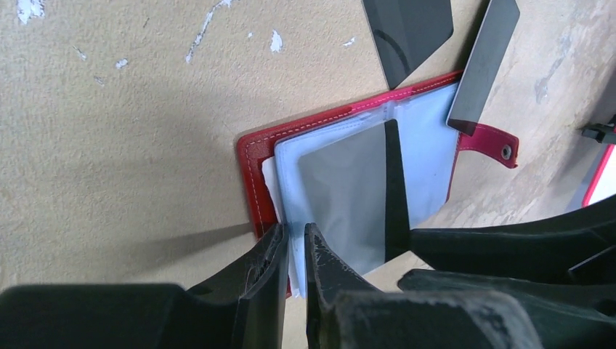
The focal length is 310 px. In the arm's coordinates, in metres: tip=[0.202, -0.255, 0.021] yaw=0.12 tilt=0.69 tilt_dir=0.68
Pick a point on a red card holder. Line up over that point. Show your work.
Red card holder: pixel (490, 142)
Going straight down, the gripper lands at: (281, 215)
Error right in the image ≈ 0.149 m
Error up in the image ≈ 0.015 m
Image right, in the arm's axes = (cos(yaw), sin(yaw)) = (cos(0.12), sin(0.12)) = (0.993, 0.120)
Image up, in the arm's axes = (-sin(yaw), cos(yaw)) = (-0.120, 0.993)
Move = error right × image right + error up × image up = 0.149 × (0.993, 0.120) + 0.015 × (-0.120, 0.993) = (0.146, 0.033) m
Goal = tip + move = (0.202, -0.255) + (0.146, 0.033) = (0.348, -0.222) m
Length of the move = √(0.146² + 0.033²) = 0.150 m
Lined up already (within 0.02 m)? 0.150 ≥ 0.02, so no
